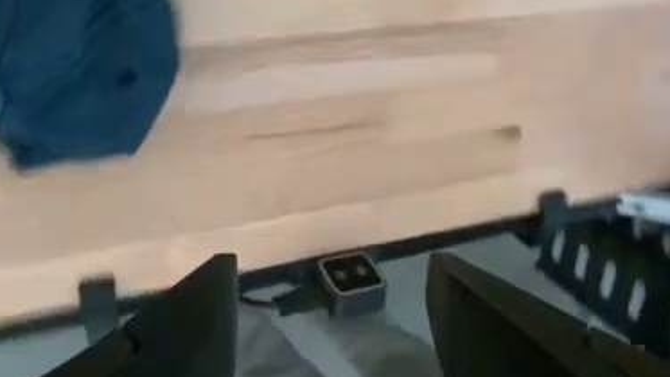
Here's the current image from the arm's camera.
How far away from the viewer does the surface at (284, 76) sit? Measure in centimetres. 40.6 centimetres.
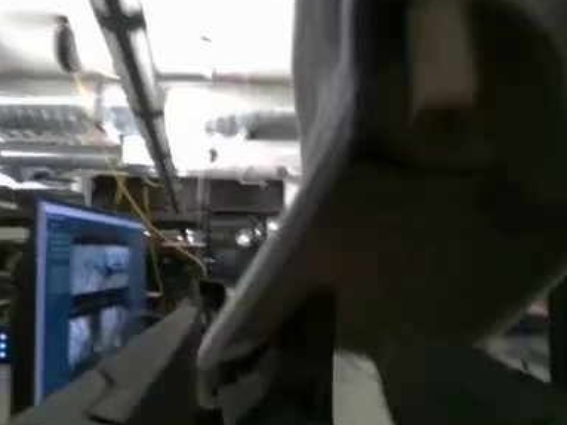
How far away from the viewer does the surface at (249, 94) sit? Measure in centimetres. 449.6 centimetres.
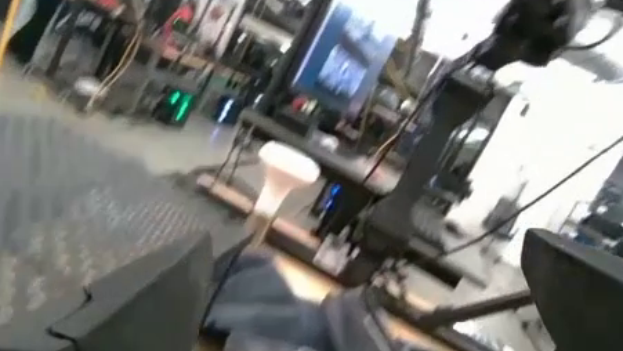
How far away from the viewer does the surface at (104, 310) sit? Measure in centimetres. 6.8 centimetres.
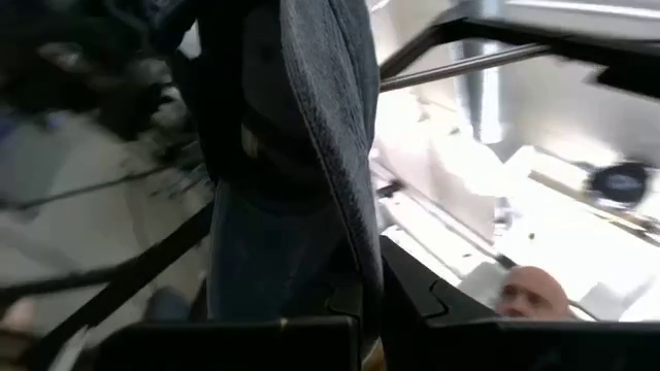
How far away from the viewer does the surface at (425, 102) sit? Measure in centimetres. 340.8 centimetres.
